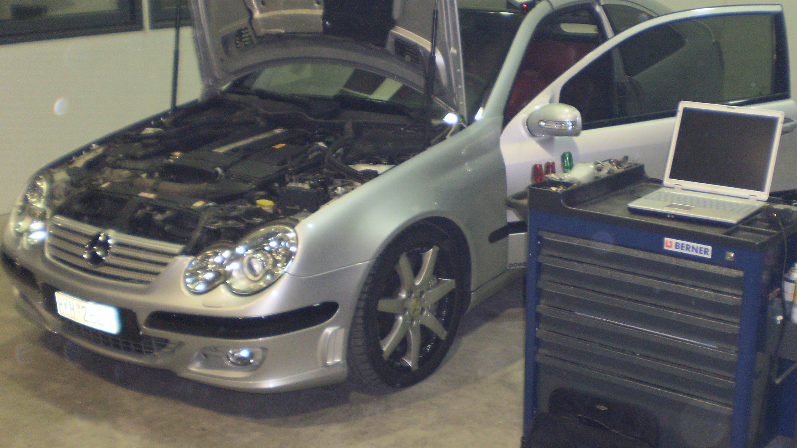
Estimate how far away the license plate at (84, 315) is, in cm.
345.4
